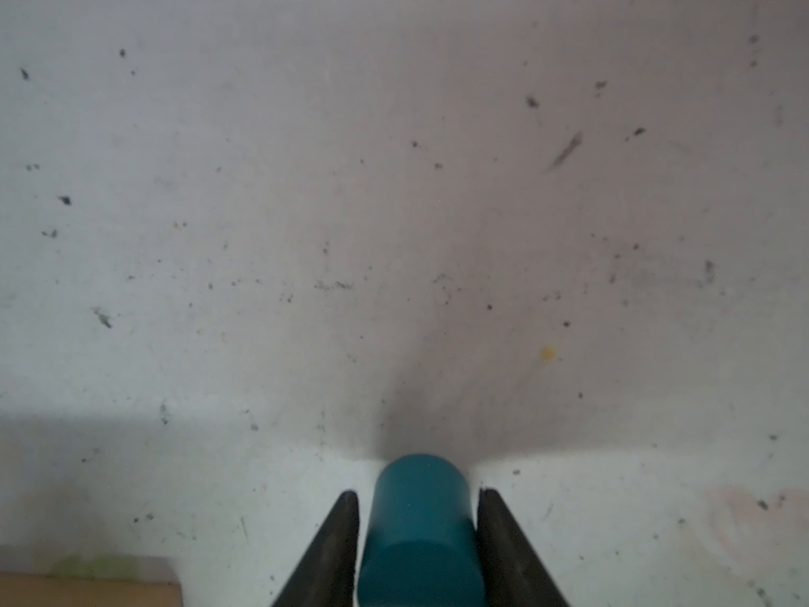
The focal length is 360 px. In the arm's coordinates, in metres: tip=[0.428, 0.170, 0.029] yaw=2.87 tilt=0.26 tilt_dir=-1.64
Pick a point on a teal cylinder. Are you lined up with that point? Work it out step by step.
Teal cylinder: pixel (419, 561)
Where the gripper would land: (414, 512)
Gap right in the image ≈ 0.002 m
Gap up in the image ≈ 0.003 m
Image right, in the arm's axes = (cos(yaw), sin(yaw)) = (cos(2.87), sin(2.87)) = (-0.963, 0.268)
Image up, in the arm's axes = (-sin(yaw), cos(yaw)) = (-0.268, -0.963)
Move = gap right · image right + gap up · image up = 0.002 · (-0.963, 0.268) + 0.003 · (-0.268, -0.963) = (-0.003, -0.002) m
Goal = tip + move = (0.428, 0.170) + (-0.003, -0.002) = (0.425, 0.168) m
Distance to move = √((-0.003)² + (-0.002)²) = 0.004 m
Lined up (within 0.02 m)? 0.004 < 0.02, so yes
